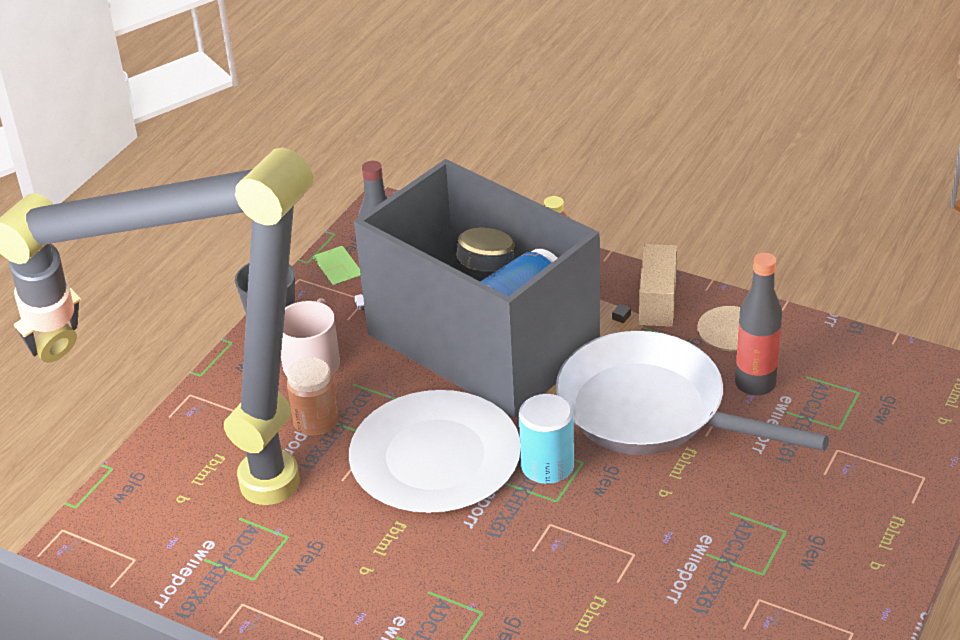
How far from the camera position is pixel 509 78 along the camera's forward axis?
437.1 centimetres

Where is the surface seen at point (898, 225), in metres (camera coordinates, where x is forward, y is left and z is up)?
(3.826, -0.948, 0.214)

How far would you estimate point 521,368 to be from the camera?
241.6 centimetres

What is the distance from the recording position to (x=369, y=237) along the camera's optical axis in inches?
97.22

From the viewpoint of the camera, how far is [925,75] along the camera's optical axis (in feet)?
14.06

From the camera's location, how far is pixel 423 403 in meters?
2.48

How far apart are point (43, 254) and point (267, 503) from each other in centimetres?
45.9

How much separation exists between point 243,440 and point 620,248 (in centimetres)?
168.7

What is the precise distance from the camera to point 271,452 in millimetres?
2313

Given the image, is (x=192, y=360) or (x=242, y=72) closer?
(x=192, y=360)

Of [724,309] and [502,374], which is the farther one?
[724,309]

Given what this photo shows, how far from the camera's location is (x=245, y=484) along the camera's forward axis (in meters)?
2.34

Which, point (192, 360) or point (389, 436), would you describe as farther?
point (192, 360)

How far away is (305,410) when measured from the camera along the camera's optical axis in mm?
2414

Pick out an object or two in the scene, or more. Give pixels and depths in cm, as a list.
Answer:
- bottle (759,331): 239.2 cm

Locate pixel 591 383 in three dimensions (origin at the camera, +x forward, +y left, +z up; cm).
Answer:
(250.3, -16.5, -9.4)

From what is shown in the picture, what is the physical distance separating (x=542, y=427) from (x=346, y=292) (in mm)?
543

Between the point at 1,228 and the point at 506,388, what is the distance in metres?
0.74
